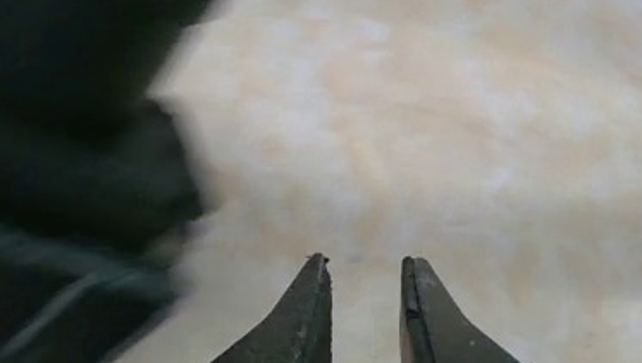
Input: Depth-wise, which is further back, pixel (160,110) or pixel (629,129)? Tell me briefly.
Output: Pixel (629,129) is the more distant one.
Input: For this photo, is pixel (277,43) or pixel (159,274) closer to the camera? Tell me briefly.
Output: Pixel (159,274) is in front.
Input: Distance of pixel (216,343) from the lens in mm? Tell me briefly.
Output: 271 mm or so.
